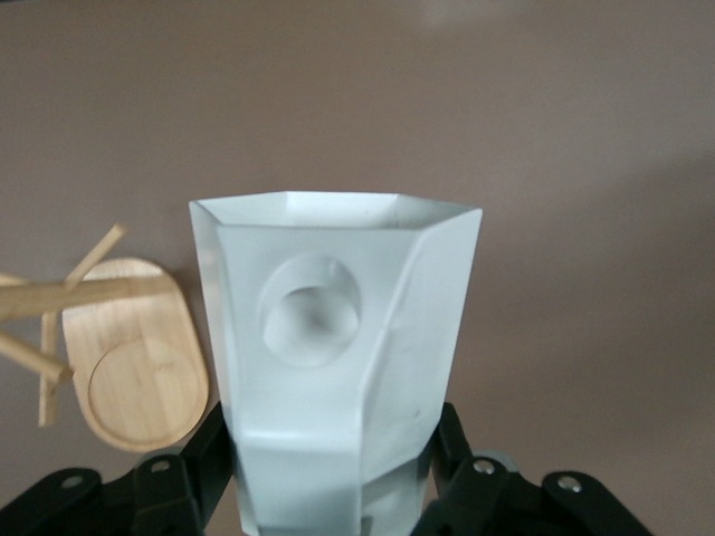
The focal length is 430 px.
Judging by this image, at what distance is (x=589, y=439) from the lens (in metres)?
0.580

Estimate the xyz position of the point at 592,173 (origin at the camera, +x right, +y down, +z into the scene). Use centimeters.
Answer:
(31.0, -13.3, 57.6)

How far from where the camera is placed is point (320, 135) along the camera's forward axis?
522 millimetres

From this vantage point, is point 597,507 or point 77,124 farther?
point 77,124

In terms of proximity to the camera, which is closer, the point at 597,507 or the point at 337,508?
the point at 597,507

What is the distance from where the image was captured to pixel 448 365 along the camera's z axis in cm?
12.7

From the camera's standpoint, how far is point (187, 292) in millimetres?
501

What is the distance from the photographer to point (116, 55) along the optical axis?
0.487 m

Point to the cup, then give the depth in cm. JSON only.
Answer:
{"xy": [336, 357], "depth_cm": 10.0}

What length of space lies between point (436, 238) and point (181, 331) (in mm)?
458

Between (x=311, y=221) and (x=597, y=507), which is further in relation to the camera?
(x=311, y=221)

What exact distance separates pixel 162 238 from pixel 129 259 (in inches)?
1.67

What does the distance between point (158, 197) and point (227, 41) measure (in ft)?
0.654

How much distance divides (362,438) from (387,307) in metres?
0.037

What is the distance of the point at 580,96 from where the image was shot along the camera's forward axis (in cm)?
57.2

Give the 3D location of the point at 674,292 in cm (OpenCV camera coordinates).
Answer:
(43.5, 2.7, 59.6)

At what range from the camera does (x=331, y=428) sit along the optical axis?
10.6 centimetres

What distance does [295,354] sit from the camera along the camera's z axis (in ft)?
0.329
